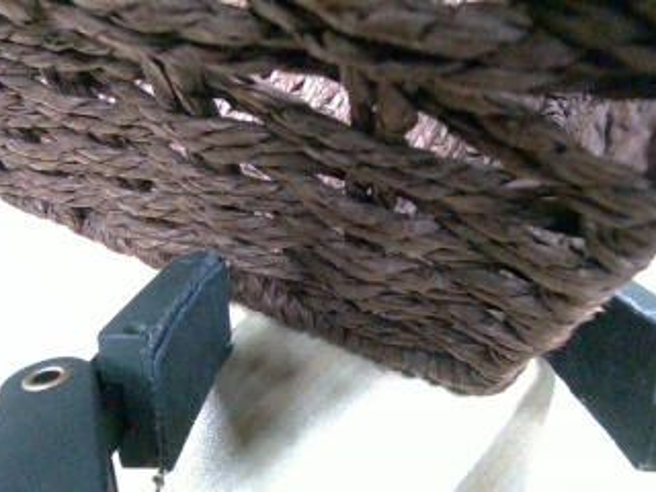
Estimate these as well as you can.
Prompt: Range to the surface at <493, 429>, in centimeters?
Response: 9.3 centimeters or so.

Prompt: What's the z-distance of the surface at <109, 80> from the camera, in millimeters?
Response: The camera is 57 millimeters from the surface at <109, 80>.

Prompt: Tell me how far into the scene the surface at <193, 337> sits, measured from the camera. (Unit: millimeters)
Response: It's roughly 72 millimeters from the lens.

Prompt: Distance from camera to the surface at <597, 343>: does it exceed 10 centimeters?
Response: no

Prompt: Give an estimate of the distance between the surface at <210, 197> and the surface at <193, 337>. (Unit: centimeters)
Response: Close to 2.2 centimeters.

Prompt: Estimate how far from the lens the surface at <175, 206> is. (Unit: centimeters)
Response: I'd estimate 7.7 centimeters.

